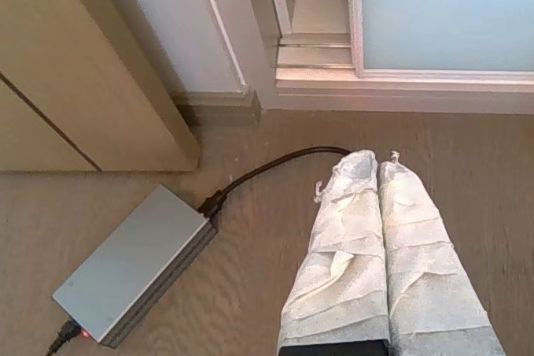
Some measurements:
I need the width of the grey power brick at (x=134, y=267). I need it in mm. 114 mm or so.
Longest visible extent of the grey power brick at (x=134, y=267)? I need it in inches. I'd guess 8.6 in.
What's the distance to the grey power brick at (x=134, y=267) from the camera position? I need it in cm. 71.4 cm, roughly.
